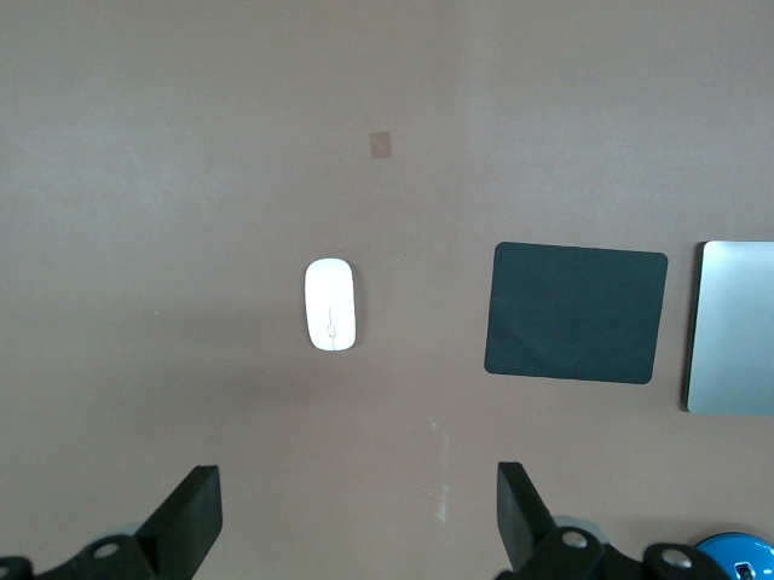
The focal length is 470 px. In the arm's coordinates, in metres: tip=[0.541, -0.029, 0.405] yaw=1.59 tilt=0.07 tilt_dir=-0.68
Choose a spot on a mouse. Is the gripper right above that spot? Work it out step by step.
Mouse: at (329, 289)
Where the gripper would land: (397, 298)
Gap right in the image ≈ -0.081 m
Gap up in the image ≈ 0.014 m
Image right, in the arm's axes = (cos(yaw), sin(yaw)) = (cos(1.59), sin(1.59)) = (-0.019, 1.000)
Image up, in the arm's axes = (-sin(yaw), cos(yaw)) = (-1.000, -0.019)
Move = gap right × image right + gap up × image up = -0.081 × (-0.019, 1.000) + 0.014 × (-1.000, -0.019) = (-0.012, -0.081) m
Goal = tip + move = (0.541, -0.029) + (-0.012, -0.081) = (0.529, -0.110) m
Length of the move = √((-0.012)² + (-0.081)²) = 0.082 m
Lined up (within 0.02 m)? 0.082 ≥ 0.02, so no
